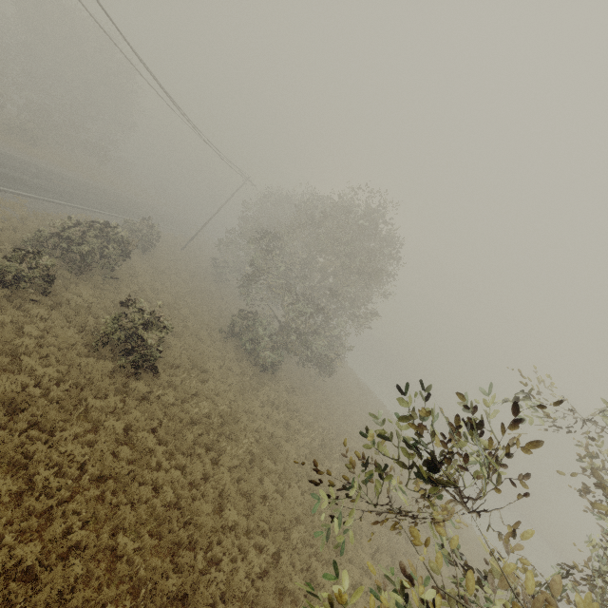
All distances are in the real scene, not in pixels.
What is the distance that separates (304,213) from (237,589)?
890 inches

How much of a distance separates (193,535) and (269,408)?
28.8 ft

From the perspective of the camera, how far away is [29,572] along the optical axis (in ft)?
20.0

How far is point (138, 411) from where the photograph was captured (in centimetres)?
1073

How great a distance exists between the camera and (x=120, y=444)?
9891 mm

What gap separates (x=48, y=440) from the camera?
8.38 meters

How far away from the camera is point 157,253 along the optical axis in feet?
95.2

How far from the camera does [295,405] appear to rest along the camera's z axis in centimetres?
1984

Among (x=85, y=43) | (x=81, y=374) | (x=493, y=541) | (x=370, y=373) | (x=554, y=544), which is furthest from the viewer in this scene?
(x=370, y=373)

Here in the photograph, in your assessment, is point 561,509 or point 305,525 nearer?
point 305,525

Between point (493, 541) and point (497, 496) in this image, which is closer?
point (493, 541)

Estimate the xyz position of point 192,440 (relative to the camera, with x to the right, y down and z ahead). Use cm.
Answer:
(-423, 516, 1151)

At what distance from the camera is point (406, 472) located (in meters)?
23.6

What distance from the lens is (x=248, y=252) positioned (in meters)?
31.7

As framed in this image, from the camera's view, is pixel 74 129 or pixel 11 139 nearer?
pixel 11 139

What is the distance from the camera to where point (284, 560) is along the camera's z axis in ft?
31.4

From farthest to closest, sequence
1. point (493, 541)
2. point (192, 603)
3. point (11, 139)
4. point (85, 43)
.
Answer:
point (85, 43)
point (11, 139)
point (493, 541)
point (192, 603)

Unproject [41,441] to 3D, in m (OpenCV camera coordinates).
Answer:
(-7.14, 3.73, 8.27)

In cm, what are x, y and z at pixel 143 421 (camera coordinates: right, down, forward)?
(-550, 403, 1045)
